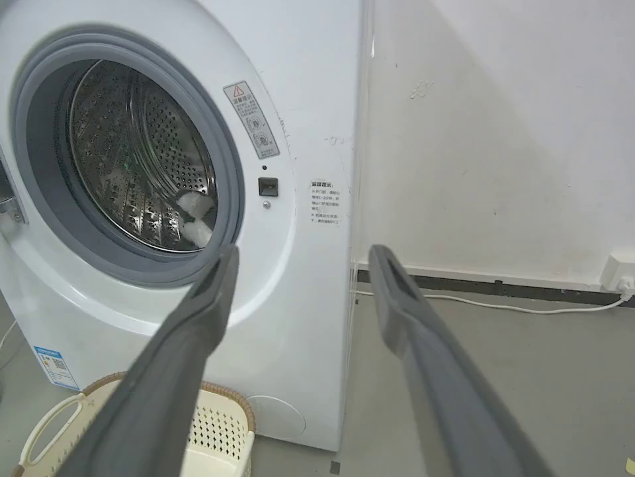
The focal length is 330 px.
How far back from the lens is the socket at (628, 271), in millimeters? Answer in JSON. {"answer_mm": 834}
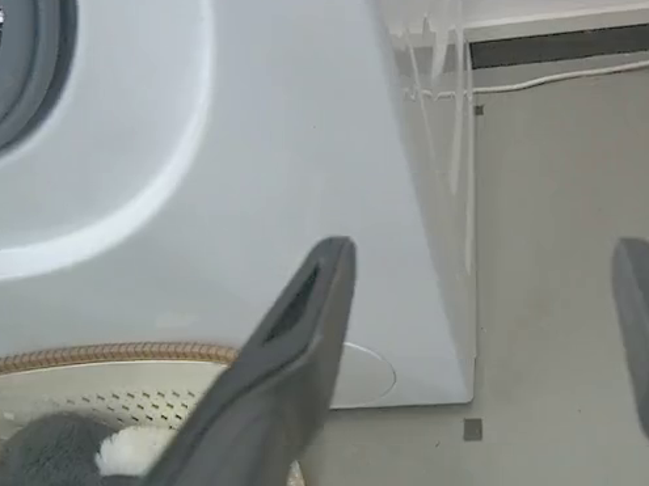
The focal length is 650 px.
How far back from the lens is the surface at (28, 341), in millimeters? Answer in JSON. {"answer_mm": 538}
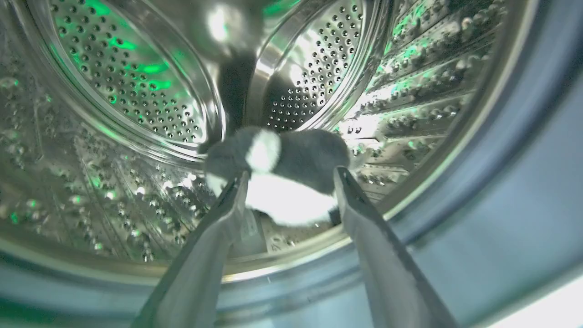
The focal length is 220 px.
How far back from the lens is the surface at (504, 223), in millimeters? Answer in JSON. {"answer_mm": 126}
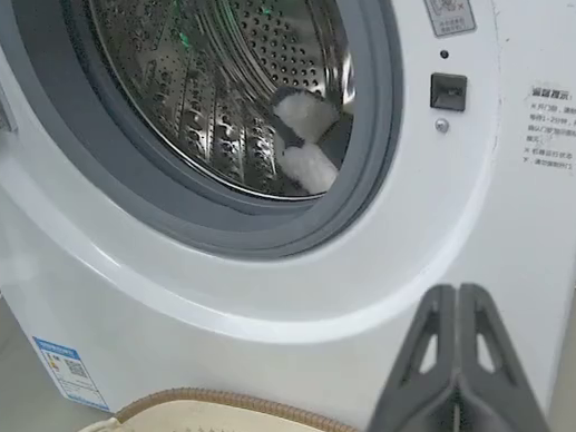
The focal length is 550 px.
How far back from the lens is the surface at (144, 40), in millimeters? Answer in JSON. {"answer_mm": 580}
